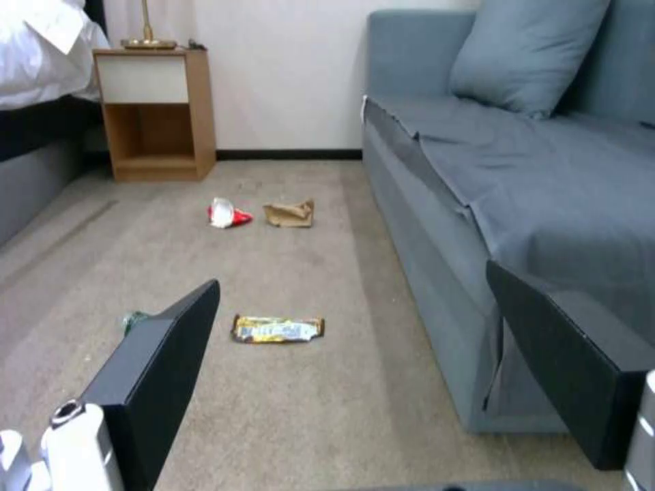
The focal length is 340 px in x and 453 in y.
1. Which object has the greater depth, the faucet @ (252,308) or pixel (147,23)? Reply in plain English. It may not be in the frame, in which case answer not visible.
not visible
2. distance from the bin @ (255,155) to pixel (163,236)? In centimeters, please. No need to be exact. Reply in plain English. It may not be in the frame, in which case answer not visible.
not visible
3. Identify the one closer to the camera: pixel (229,258) or the red-and-white packet. Reply in plain English. It may not be in the frame, in which case answer not visible.
Pretty sure it's pixel (229,258).
4. Is it the tan paper bag or pixel (425,61) that's farther from the camera? Reply in plain English. It may not be in the frame, in which case answer not visible.
Looks like pixel (425,61).
5. Can the camera see the gold wrapper right now?
Yes.
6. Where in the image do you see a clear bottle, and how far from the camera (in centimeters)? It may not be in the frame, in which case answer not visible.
not visible
7. Distance, pixel (243,119) to pixel (190,28)? In centimeters, please. No need to be exact. Reply in plain English.
Looks like 41 centimetres.
